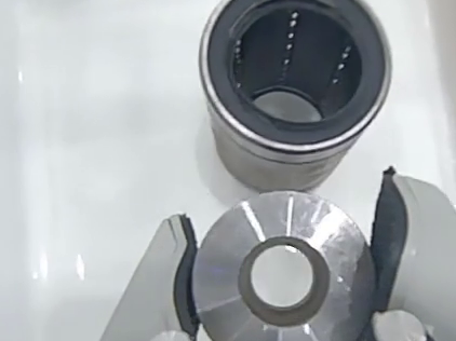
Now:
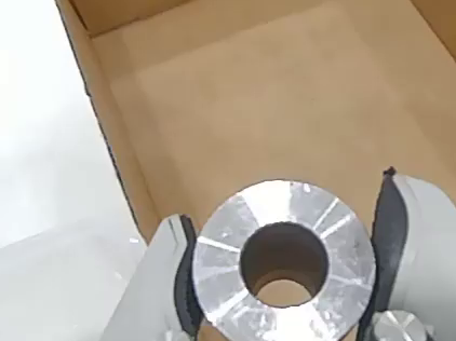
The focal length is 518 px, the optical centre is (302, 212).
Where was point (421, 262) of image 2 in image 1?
moved
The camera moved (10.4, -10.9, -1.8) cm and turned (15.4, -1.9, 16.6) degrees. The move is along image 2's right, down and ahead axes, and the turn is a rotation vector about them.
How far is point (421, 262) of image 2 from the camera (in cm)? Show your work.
In image 1: it moved, so can't triangulate
Depth by eye ≈ 10.1 cm
